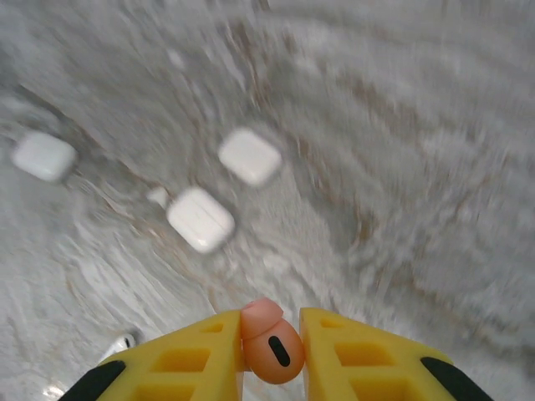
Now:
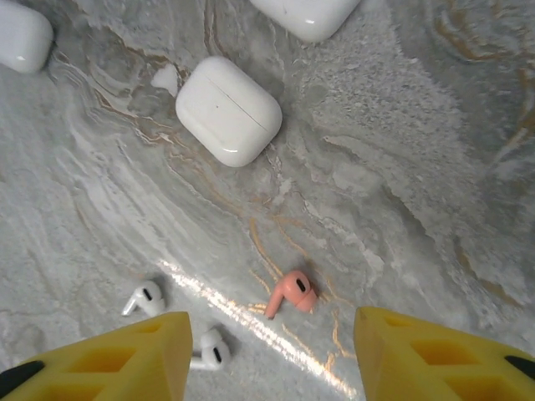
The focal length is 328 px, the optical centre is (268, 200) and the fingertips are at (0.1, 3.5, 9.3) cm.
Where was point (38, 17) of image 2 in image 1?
[70, 148]
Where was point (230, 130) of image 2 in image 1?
[204, 230]
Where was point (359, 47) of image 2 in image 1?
[278, 191]
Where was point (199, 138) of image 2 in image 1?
[181, 233]
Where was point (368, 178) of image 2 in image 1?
[283, 262]
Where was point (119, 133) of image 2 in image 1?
[116, 227]
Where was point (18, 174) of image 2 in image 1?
[15, 253]
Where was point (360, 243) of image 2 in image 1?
[279, 301]
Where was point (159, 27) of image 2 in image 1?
[157, 165]
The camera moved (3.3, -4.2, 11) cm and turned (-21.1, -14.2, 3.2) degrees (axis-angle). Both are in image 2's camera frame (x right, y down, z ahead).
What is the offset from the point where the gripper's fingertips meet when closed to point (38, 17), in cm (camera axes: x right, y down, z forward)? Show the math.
Match in image 1: (70, 148)
Lens distortion: small
Corrected for the turn = (70, 148) rotated by (21.1, 14.2, -3.2) degrees = (146, 34)
Disparity in x = 146 - 38 = 108 px
Pixels from centre = 146 - 268 = -122 px
Depth = (focal length × move right - pixels from centre × move ahead) / disparity = (328 × 3.3 - (-122) × 11) / 108 = (1082.4 - (-1342)) / 108 = 2424.4 / 108 = 22.4 cm
Right of the camera ≈ -16.0 cm
Down from the camera ≈ -12.7 cm
From the fingertips = (right, down, depth) - fingertips = (-16.0, -12.7, 22.4) - (0.1, 3.5, 9.3) = (-16.1, -16.2, 13.1) cm
If I closed now, would that point be between the fingertips? no
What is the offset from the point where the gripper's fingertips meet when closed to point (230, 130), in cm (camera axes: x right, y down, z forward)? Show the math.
Match in image 1: (204, 230)
Lens distortion: small
Corrected for the turn = (204, 230) rotated by (21.1, 14.2, -3.2) degrees = (285, 108)
Disparity in x = 285 - 230 = 55 px
Pixels from centre = 285 - 268 = 17 px
Depth = (focal length × move right - pixels from centre × move ahead) / disparity = (328 × 3.3 - 17 × 11) / 55 = (1082.4 - 187) / 55 = 895.4 / 55 = 16.3 cm
Right of the camera = (x - centre x) × depth / focal length = (230 - 268) × 16.3 / 328 = -1.9 cm
Down from the camera = (y - centre y) × depth / focal length = (130 - 200) × 16.3 / 328 = -3.5 cm
From the fingertips = (right, down, depth) - fingertips = (-1.9, -3.5, 16.3) - (0.1, 3.5, 9.3) = (-2.0, -7.0, 7.0) cm
If I closed now, would that point be between the fingertips? no
